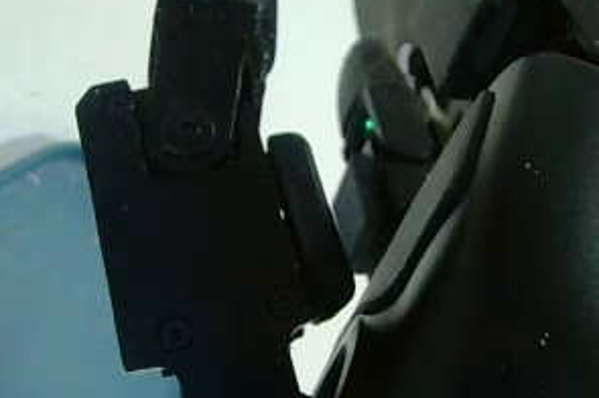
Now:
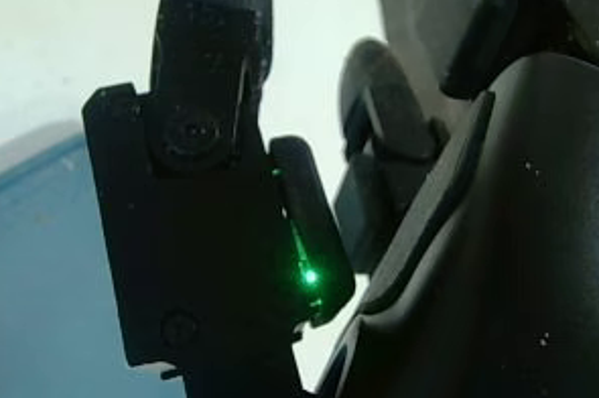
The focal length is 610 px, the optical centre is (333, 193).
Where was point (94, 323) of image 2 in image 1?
[62, 340]
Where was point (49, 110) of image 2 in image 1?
[16, 125]
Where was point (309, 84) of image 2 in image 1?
[284, 97]
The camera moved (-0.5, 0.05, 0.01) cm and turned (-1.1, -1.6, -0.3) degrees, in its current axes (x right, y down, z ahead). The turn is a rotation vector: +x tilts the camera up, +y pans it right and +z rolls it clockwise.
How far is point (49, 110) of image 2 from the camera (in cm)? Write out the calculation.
Match in image 1: (16, 125)
Lens distortion: small
With the camera's turn undone = (16, 125) rotated by (1.1, 1.6, 0.3) degrees = (37, 113)
Parallax in x = 37 - 49 = -12 px
Pixels from centre = 37 - 333 = -296 px
Depth = (focal length × move right - pixels from centre × move ahead) / parallax = (610 × (-0.5) - (-296) × 0.01) / (-12) = (-305 - (-2.96)) / (-12) = -302.04 / (-12) = 25.2 cm
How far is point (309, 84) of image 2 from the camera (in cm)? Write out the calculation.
Match in image 1: (284, 97)
Lens distortion: small
With the camera's turn undone = (284, 97) rotated by (1.1, 1.6, 0.3) degrees = (302, 85)
Parallax in x = 302 - 309 = -7 px, too small to triangulate
Depth ≈ 42.6 cm
